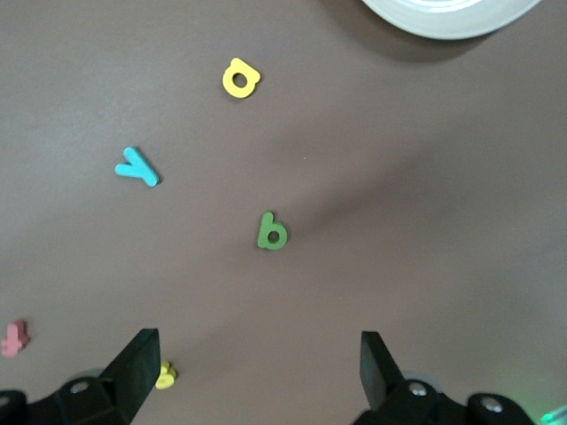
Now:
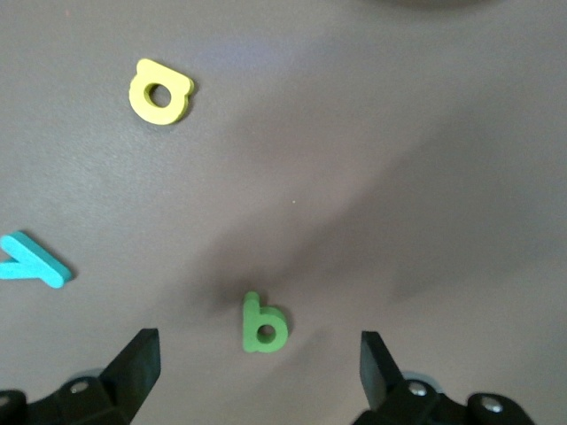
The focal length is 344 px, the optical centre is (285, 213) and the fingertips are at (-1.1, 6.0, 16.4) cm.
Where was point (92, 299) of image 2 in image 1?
[169, 198]
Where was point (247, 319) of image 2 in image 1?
[263, 226]
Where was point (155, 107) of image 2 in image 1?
[236, 87]
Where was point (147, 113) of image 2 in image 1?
[231, 89]
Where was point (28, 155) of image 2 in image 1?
[152, 101]
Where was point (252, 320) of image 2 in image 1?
[266, 227]
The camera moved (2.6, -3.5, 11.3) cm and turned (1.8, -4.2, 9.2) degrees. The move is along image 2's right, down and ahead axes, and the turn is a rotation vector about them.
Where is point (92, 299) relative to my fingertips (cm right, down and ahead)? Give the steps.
Match in image 1: (169, 198)
Lens distortion: small
With the camera's turn undone = (169, 198) rotated by (-1.8, 4.2, -9.2) degrees = (196, 225)
Parallax in x = 196 − 92 = 104 px
Pixels from centre = 196 − 285 = -89 px
Depth = (focal length × move right − pixels from centre × move ahead) / parallax = (344 × 2.6 − (-89) × 11.3) / 104 = (894.4 − (-1005.7)) / 104 = 1900.1 / 104 = 18.3 cm
Right of the camera = (x − centre x) × depth / focal length = (92 − 285) × 18.3 / 344 = -10.3 cm
Down from the camera = (y − centre y) × depth / focal length = (299 − 213) × 18.3 / 344 = 4.6 cm
From the fingertips = (right, down, depth) − fingertips = (-10.3, 4.6, 18.3) − (-1.1, 6.0, 16.4) = (-9.2, -1.4, 1.9) cm
Between the fingers? no
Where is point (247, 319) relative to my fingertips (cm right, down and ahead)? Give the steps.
Match in image 1: (263, 226)
Lens distortion: small
With the camera's turn undone = (263, 226) rotated by (-1.8, 4.2, -9.2) degrees = (291, 238)
Parallax in y = 238 − 319 = -81 px
Pixels from centre = 238 − 213 = 25 px
Depth = (focal length × move down − pixels from centre × move ahead) / parallax = (344 × (-3.5) − 25 × 11.3) / (-81) = (-1204 − 282.5) / (-81) = -1486.5 / (-81) = 18.4 cm
Right of the camera = (x − centre x) × depth / focal length = (247 − 285) × 18.4 / 344 = -2.0 cm
Down from the camera = (y − centre y) × depth / focal length = (319 − 213) × 18.4 / 344 = 5.7 cm
From the fingertips = (right, down, depth) − fingertips = (-2.0, 5.7, 18.4) − (-1.1, 6.0, 16.4) = (-0.9, -0.3, 2.0) cm
Between the fingers? no
